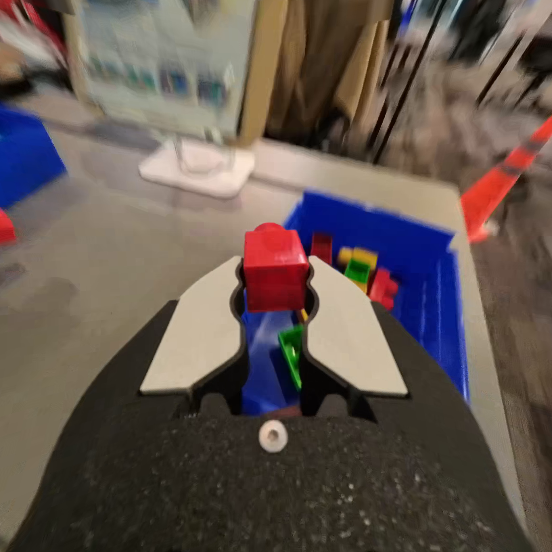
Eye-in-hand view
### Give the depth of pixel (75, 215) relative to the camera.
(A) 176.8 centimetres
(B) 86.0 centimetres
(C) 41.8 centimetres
C

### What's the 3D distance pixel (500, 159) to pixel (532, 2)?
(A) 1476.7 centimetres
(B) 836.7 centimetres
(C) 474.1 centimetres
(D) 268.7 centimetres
D

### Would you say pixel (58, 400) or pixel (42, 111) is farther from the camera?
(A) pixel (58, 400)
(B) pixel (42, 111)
B

